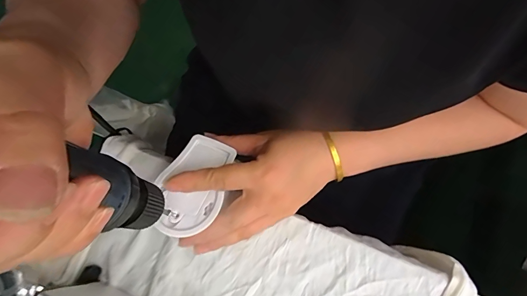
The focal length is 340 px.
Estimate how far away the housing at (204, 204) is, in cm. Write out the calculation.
Edges: (207, 136), (174, 237)
Real span ≈ 9.3 cm
Span in the image = √((207 - 174)² + (237 - 136)²) = 106 px
Distance = focal length · real span / span in the image = 340 · 9.3 / 106 = 29.8 cm
